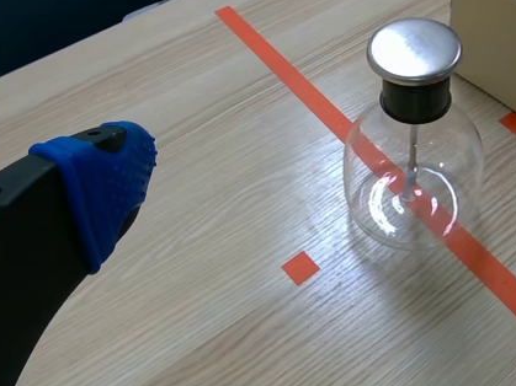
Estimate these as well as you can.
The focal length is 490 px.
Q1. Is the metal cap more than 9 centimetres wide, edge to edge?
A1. nope

